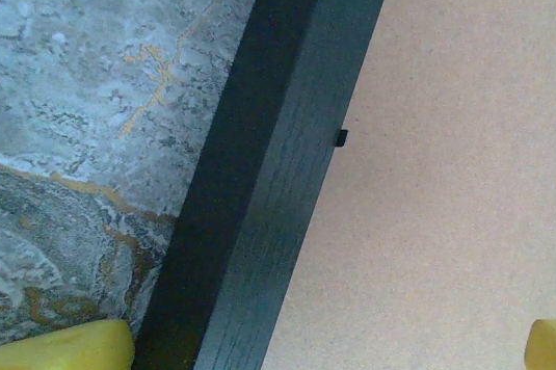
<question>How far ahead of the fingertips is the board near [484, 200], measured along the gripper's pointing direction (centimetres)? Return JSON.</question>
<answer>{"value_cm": 9.9}</answer>
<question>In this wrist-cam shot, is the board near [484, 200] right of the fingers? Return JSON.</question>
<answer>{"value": true}</answer>
